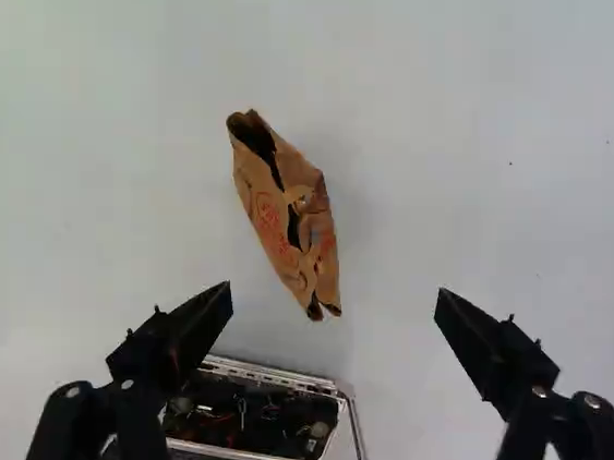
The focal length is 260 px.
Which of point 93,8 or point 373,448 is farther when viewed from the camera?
point 373,448

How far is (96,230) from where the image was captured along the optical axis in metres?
0.731

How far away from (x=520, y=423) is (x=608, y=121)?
107.5 cm

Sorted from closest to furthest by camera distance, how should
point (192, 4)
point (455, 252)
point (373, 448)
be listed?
point (192, 4), point (455, 252), point (373, 448)

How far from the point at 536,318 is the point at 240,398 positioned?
97.5 centimetres

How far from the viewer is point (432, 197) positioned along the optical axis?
0.715 m

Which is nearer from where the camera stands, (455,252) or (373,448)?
(455,252)

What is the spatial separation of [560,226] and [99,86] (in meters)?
1.321

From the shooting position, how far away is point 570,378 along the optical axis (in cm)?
84.9

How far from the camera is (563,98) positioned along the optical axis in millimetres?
658

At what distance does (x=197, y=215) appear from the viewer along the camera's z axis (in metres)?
0.724

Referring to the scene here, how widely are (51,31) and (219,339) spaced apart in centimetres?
86.8

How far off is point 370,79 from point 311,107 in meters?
0.166

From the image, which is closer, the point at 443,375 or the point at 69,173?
the point at 69,173

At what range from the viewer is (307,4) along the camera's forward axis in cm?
62.1

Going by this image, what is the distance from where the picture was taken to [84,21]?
630mm

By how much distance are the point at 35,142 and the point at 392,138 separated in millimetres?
888

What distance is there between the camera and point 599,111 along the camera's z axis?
0.663 meters

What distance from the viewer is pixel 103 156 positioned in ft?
2.273

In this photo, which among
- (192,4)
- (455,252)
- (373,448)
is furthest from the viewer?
(373,448)

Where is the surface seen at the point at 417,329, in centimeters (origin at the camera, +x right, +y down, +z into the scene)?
(35.4, 32.1, 80.1)

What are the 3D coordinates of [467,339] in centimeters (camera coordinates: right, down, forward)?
(8.9, 6.1, 13.5)

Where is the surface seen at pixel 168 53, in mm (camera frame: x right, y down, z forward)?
(-322, -413, 645)
